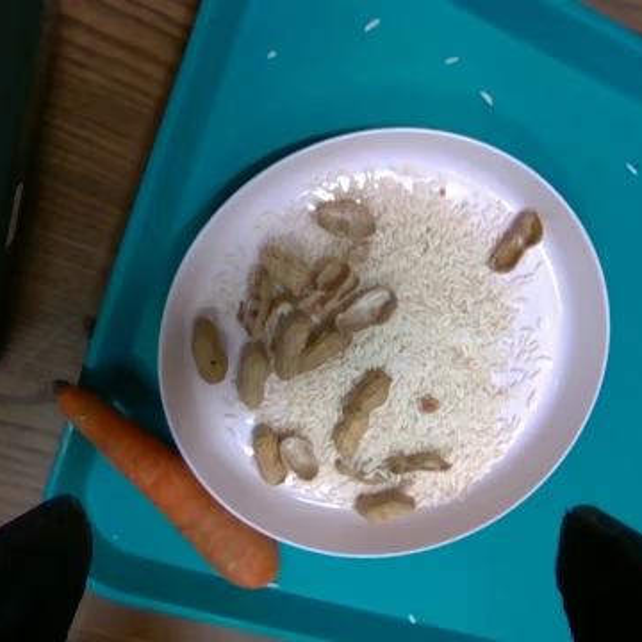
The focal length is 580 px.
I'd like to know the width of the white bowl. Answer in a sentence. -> Edge to edge, the white bowl spans 18.4 cm.
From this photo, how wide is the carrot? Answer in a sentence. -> For the carrot, the width is 2.1 cm.
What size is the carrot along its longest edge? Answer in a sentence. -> Along its longest axis, the carrot measures 12.4 cm.
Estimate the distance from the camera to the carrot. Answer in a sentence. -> The carrot sits 24.6 cm from the camera.
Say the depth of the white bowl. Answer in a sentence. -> The distance between the lens and the white bowl is 26.4 cm.
